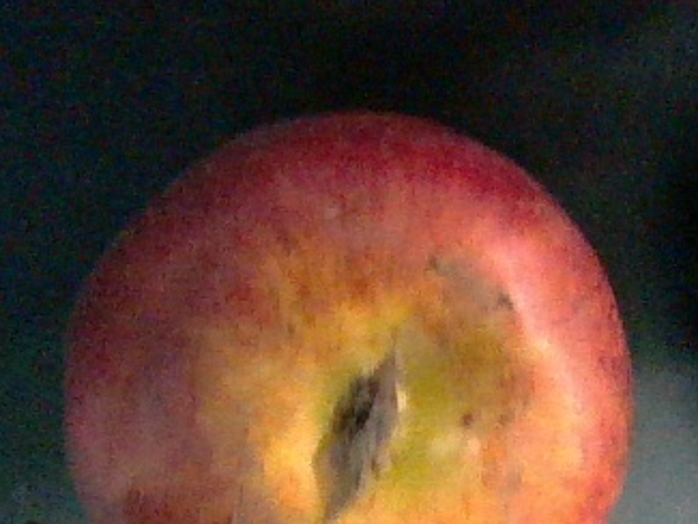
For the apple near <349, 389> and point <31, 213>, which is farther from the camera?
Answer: point <31, 213>
